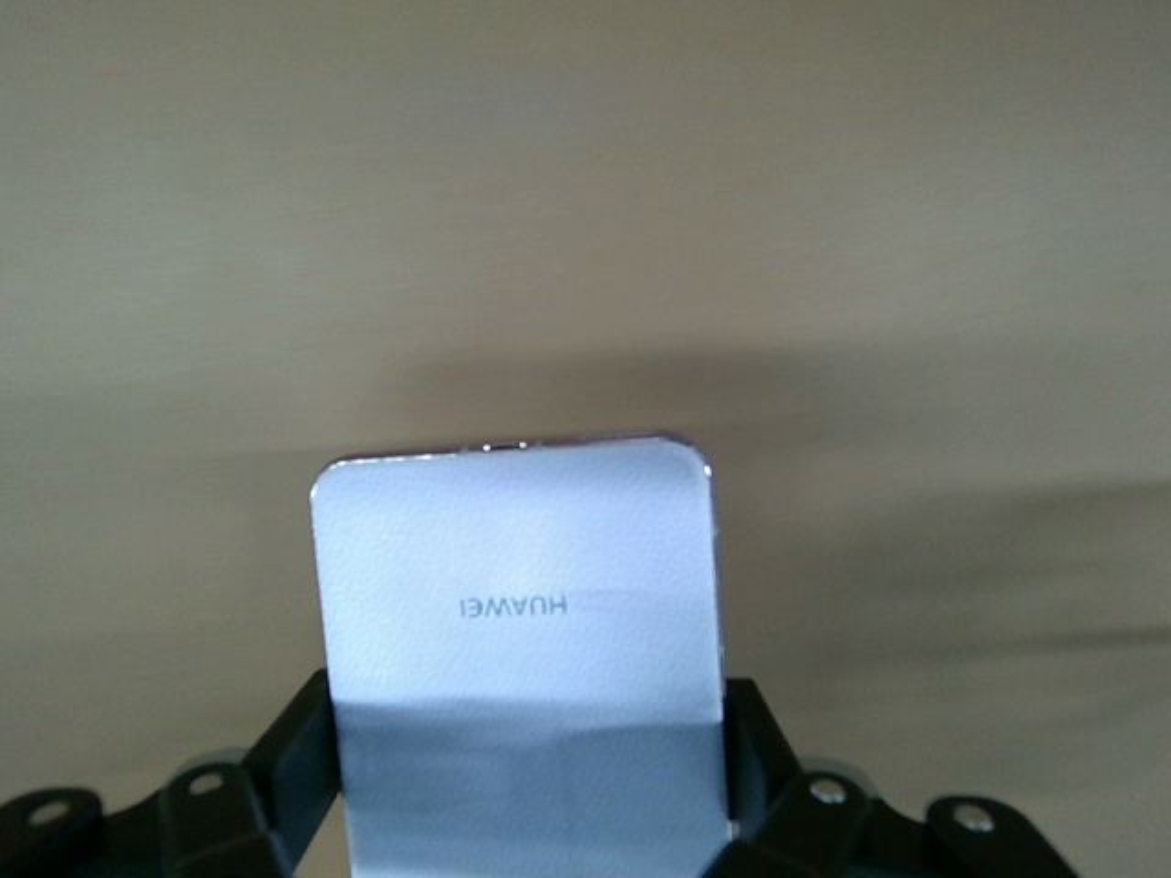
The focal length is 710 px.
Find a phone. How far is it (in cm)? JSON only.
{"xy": [522, 602], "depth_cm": 13.0}
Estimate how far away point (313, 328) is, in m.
0.19
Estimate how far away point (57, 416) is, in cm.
18.5
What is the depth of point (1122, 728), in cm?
22.4
